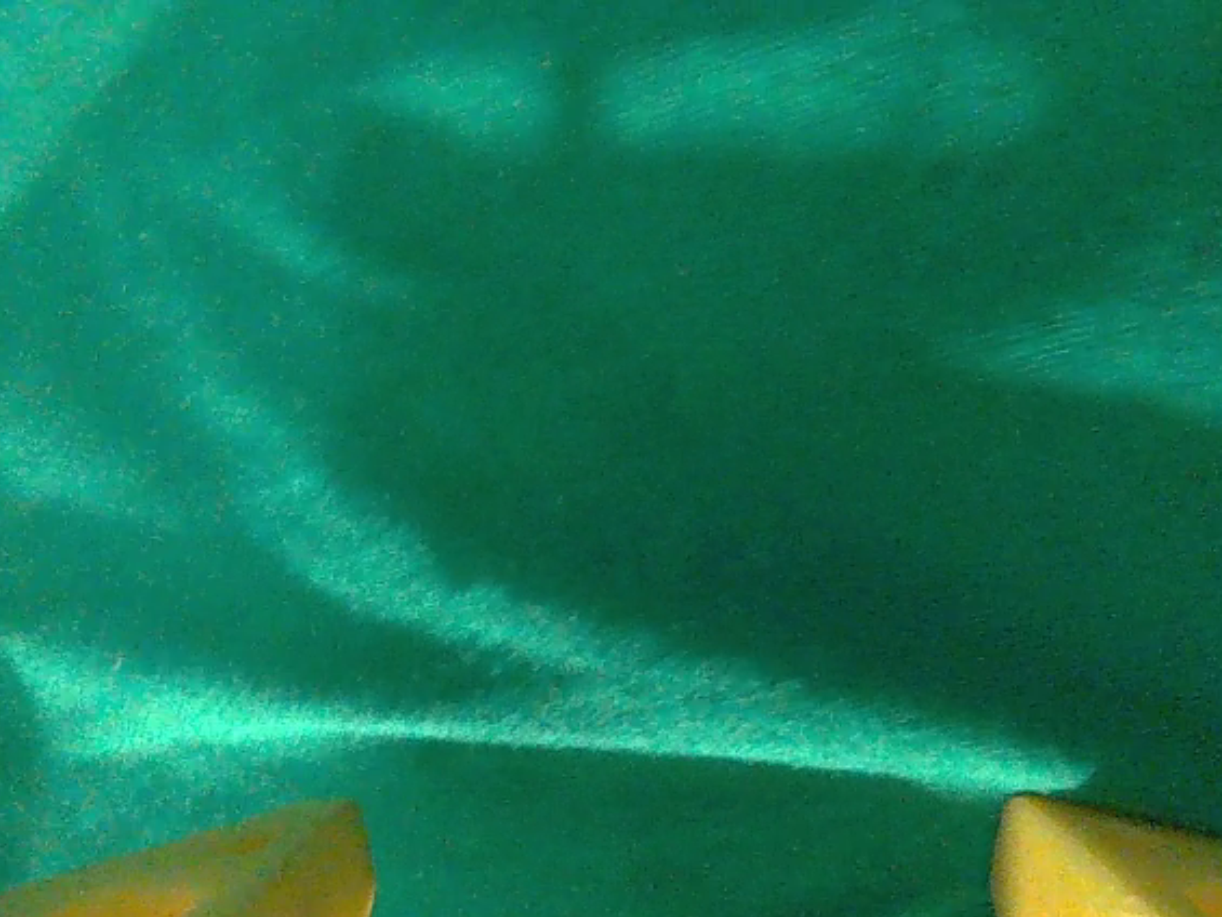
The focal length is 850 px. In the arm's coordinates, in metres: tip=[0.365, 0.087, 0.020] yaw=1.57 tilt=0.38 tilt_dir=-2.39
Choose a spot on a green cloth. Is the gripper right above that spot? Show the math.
Green cloth: at (673, 453)
Going straight down, the gripper lands at: (696, 812)
Gap right in the image ≈ -0.002 m
Gap up in the image ≈ 0.043 m
Image right, in the arm's axes = (cos(yaw), sin(yaw)) = (cos(1.57), sin(1.57)) = (0.001, 1.000)
Image up, in the arm's axes = (-sin(yaw), cos(yaw)) = (-1.000, 0.001)
Move = gap right * image right + gap up * image up = -0.002 * (0.001, 1.000) + 0.043 * (-1.000, 0.001) = (-0.043, -0.002) m
Target = tip + move = (0.365, 0.087) + (-0.043, -0.002) = (0.322, 0.085) m
Length of the move = sqrt((-0.043)^2 + (-0.002)^2) = 0.043 m
Lined up (within 0.02 m)? 0.043 >= 0.02, so no
